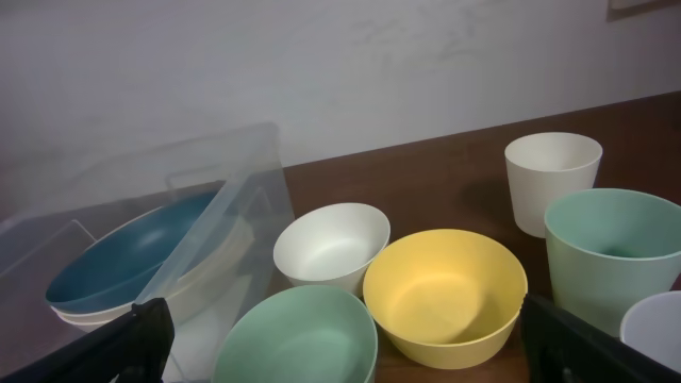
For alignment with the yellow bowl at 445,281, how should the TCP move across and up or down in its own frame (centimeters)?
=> right: 9.8 and down: 13.6
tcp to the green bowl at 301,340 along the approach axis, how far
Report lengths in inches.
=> 5.6
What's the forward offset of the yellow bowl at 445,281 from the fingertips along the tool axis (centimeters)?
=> 18.2
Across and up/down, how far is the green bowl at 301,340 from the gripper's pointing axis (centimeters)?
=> left: 3.2 and down: 17.0
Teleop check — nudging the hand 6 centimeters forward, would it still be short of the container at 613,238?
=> yes
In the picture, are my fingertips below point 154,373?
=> no
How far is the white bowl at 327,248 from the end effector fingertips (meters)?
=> 0.307
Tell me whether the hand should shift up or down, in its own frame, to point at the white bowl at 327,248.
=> down
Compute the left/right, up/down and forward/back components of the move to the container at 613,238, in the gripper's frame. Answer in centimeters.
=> right: 20.8, down: 7.0 and forward: 15.0
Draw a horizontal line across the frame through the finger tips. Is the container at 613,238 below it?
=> no
